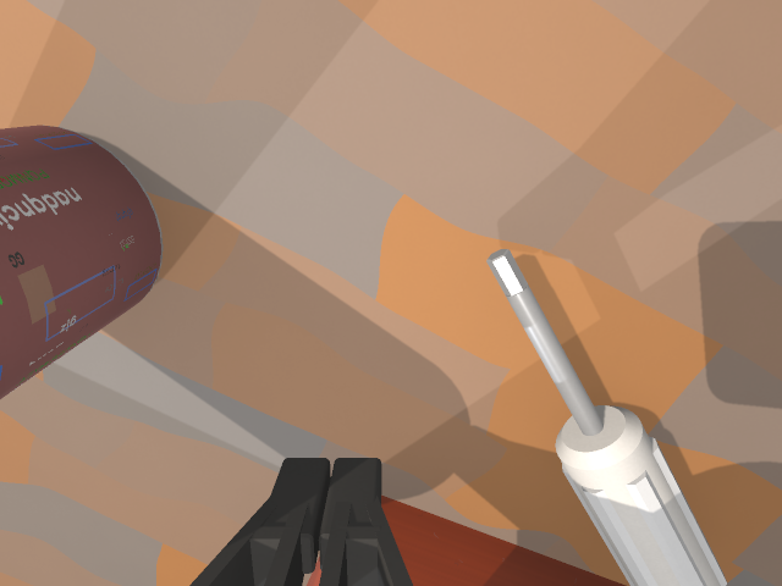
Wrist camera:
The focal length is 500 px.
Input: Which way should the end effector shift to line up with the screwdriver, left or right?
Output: Right, no doubt.
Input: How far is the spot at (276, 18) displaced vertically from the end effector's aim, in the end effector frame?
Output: Offset is 10.0cm up.
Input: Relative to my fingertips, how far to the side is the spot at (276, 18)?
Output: Approximately 1.3cm left.
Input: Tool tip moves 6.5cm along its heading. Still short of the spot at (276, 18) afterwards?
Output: no
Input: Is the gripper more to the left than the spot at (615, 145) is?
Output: yes
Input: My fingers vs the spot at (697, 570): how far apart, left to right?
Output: That's 9.4cm right.
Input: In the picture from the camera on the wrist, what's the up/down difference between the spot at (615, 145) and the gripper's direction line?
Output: About 7.2cm up.
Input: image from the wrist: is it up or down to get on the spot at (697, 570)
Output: Direction: down.
